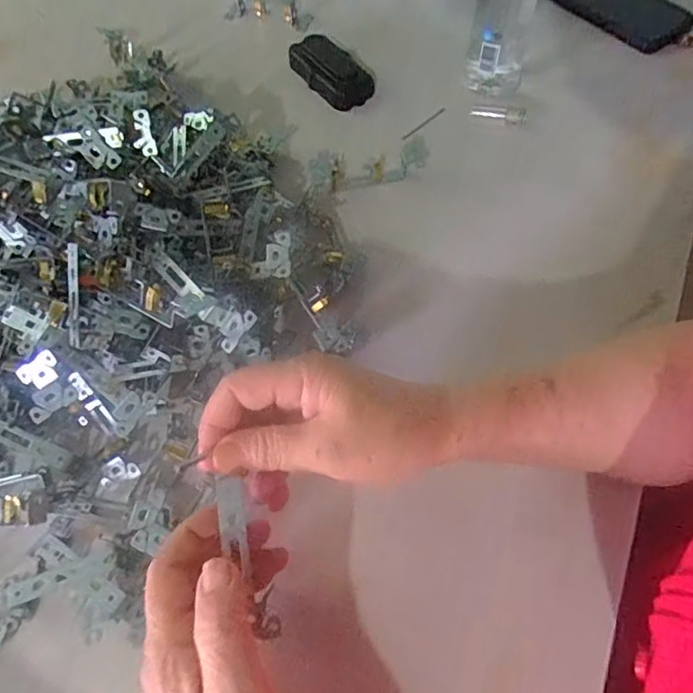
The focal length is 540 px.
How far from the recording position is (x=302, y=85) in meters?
0.575

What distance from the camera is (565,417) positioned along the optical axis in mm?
312

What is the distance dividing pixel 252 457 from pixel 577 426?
189 mm

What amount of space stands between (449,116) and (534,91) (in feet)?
0.336

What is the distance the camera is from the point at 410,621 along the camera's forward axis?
33.9cm

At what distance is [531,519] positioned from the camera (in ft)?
1.188

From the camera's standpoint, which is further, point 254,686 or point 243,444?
point 243,444

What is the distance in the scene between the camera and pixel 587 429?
12.48 inches

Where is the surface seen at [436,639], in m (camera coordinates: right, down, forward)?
(0.057, 0.184, 0.335)

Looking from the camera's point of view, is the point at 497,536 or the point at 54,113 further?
the point at 54,113

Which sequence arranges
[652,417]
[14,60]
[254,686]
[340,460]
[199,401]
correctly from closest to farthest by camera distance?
[254,686] < [340,460] < [652,417] < [199,401] < [14,60]

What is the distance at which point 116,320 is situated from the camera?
36.2 centimetres

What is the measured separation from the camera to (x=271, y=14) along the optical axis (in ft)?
2.086

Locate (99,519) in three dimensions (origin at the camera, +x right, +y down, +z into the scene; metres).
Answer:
(-0.175, 0.122, 0.379)

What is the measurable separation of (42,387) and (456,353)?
307 mm

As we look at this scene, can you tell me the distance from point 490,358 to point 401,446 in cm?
18.0

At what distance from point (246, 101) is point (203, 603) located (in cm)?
51.3

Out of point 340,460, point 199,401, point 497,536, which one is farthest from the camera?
point 199,401

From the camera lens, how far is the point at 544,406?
0.308 m

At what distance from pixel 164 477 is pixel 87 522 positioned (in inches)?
2.36

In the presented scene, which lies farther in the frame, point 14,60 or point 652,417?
point 14,60

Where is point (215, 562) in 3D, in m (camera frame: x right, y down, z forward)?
(-0.064, 0.105, 0.260)

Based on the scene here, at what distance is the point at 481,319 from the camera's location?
0.443 meters
